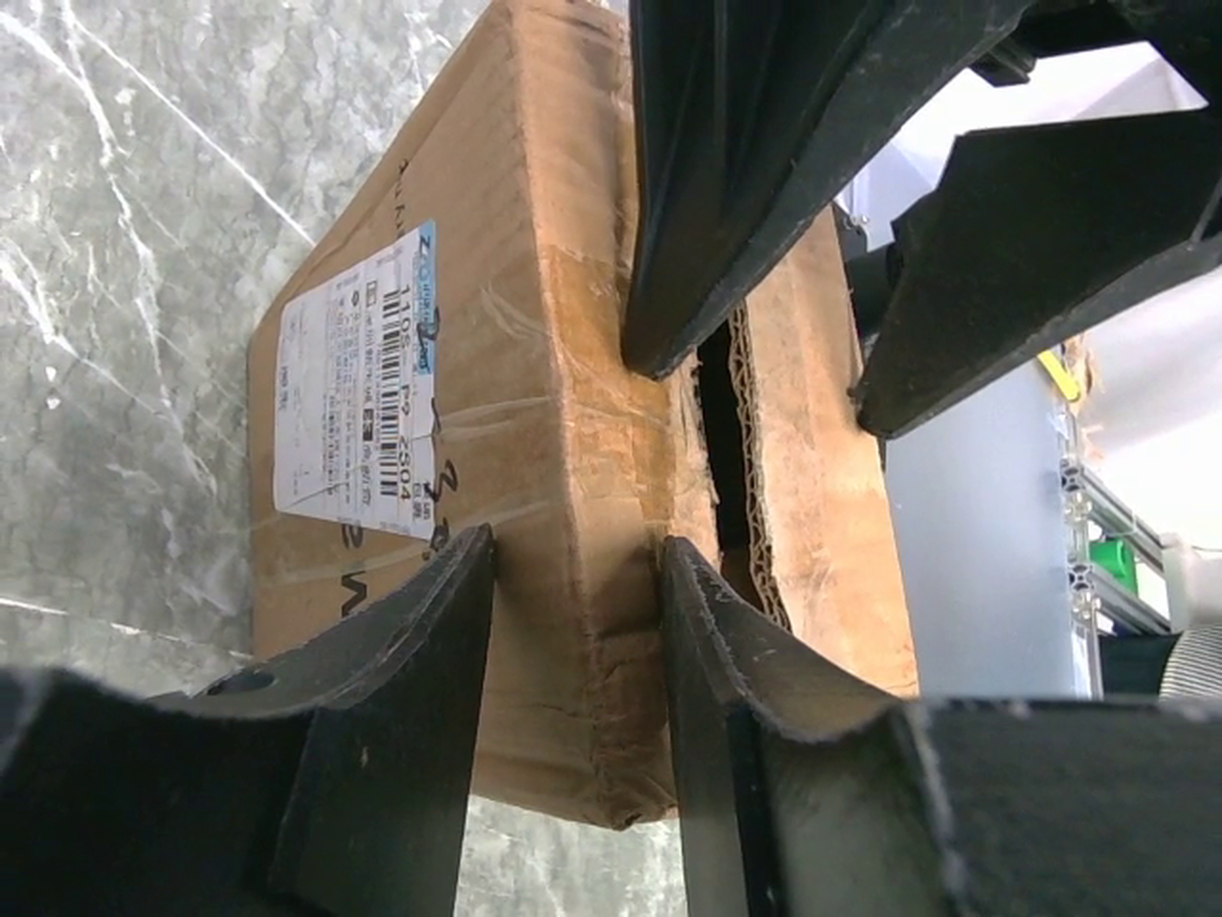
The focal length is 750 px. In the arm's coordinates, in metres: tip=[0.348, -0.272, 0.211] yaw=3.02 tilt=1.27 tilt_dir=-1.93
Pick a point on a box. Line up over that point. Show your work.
Box: pixel (443, 386)
Where the gripper would land: (578, 552)
Offset right in the image ≈ -0.021 m
Offset up in the image ≈ 0.039 m
Image right, in the arm's axes = (cos(yaw), sin(yaw)) = (cos(3.02), sin(3.02)) = (-0.993, 0.121)
Image up, in the arm's axes = (-sin(yaw), cos(yaw)) = (-0.121, -0.993)
Move = offset right × image right + offset up × image up = -0.021 × (-0.993, 0.121) + 0.039 × (-0.121, -0.993) = (0.016, -0.041) m
New position = tip + move = (0.348, -0.272) + (0.016, -0.041) = (0.364, -0.313) m
Distance to move = √(0.016² + (-0.041)²) = 0.044 m
Lined up before the move (within 0.02 m)? 0.044 ≥ 0.02, so no
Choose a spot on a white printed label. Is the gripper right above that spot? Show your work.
White printed label: pixel (358, 335)
Where the gripper would land: (578, 552)
Offset right in the image ≈ -0.027 m
Offset up in the image ≈ 0.069 m
Image right, in the arm's axes = (cos(yaw), sin(yaw)) = (cos(3.02), sin(3.02)) = (-0.993, 0.121)
Image up, in the arm's axes = (-sin(yaw), cos(yaw)) = (-0.121, -0.993)
Move = offset right × image right + offset up × image up = -0.027 × (-0.993, 0.121) + 0.069 × (-0.121, -0.993) = (0.018, -0.072) m
New position = tip + move = (0.348, -0.272) + (0.018, -0.072) = (0.366, -0.344) m
Distance to move = √(0.018² + (-0.072)²) = 0.074 m
Lined up (within 0.02 m)? 0.074 ≥ 0.02, so no
